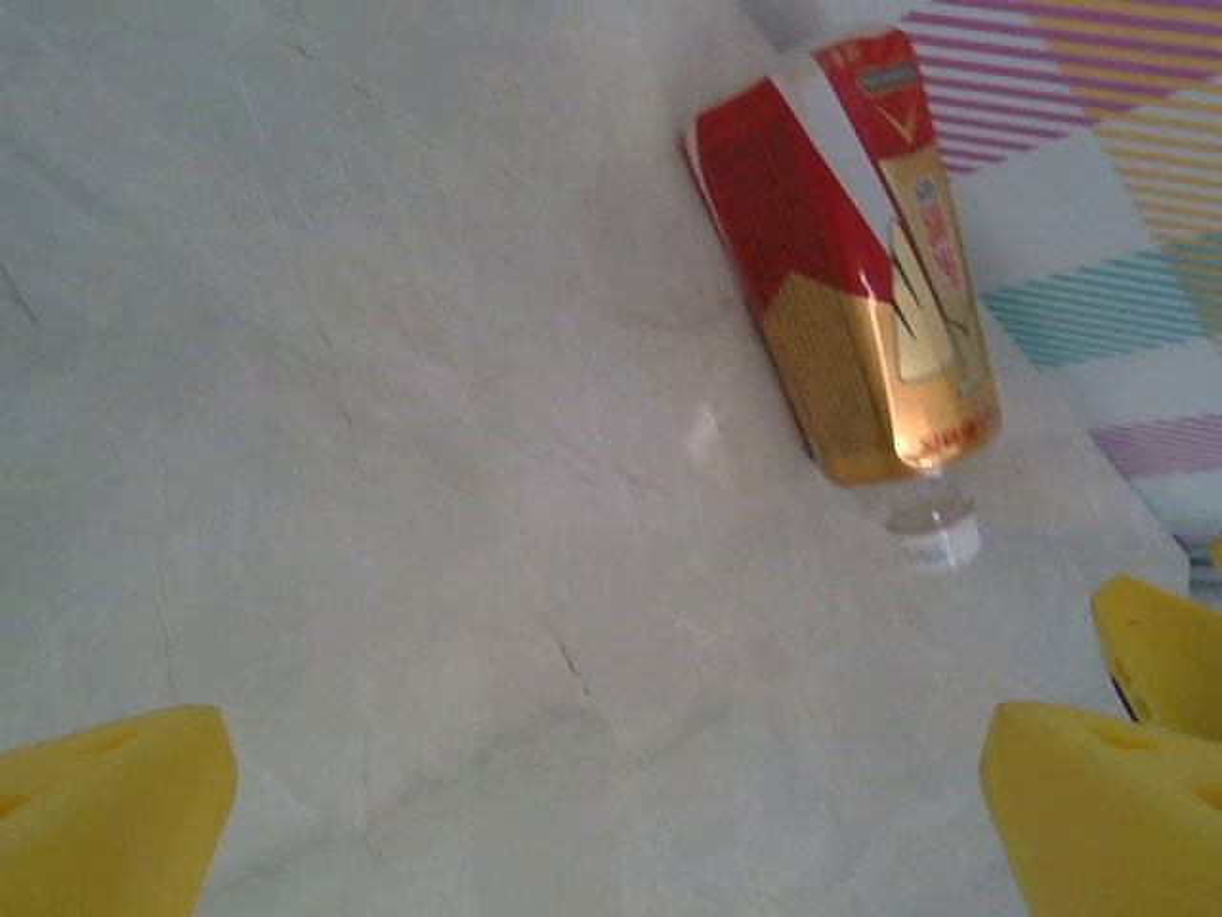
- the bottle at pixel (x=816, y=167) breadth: 6.9 cm
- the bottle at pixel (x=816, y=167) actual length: 17.8 cm
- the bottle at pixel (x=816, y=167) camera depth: 22.1 cm
